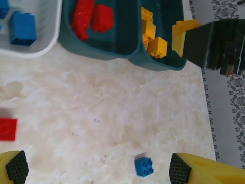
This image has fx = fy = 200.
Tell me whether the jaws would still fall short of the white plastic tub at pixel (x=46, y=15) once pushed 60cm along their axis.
No.
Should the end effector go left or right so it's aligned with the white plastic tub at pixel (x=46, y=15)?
Left.
